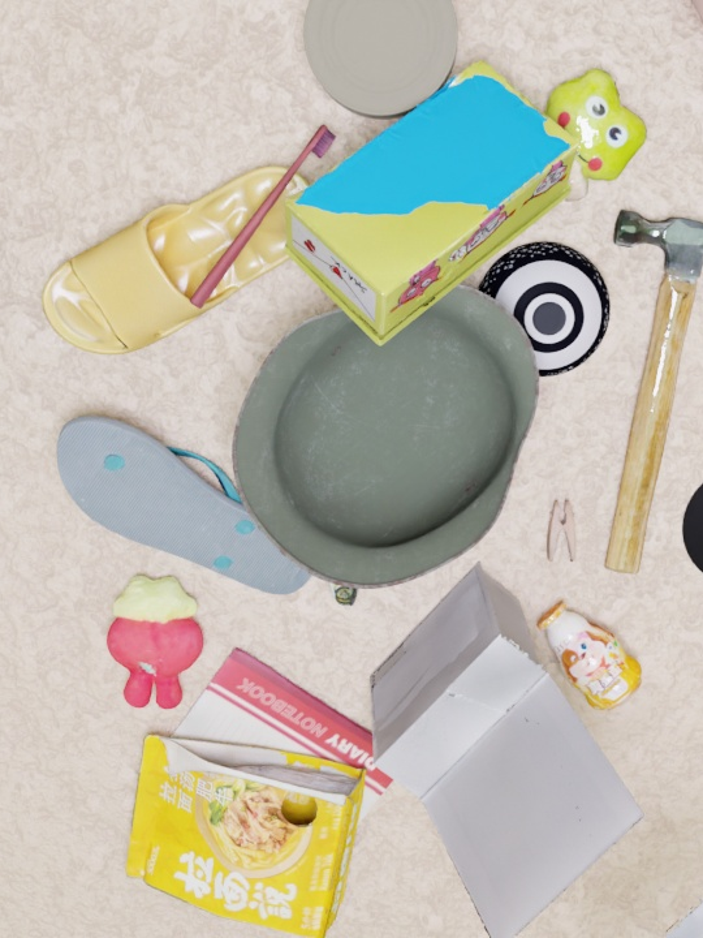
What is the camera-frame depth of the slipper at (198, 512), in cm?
111.5
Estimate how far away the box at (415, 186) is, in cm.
95.6
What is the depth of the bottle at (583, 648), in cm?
114.2
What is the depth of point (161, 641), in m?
1.12
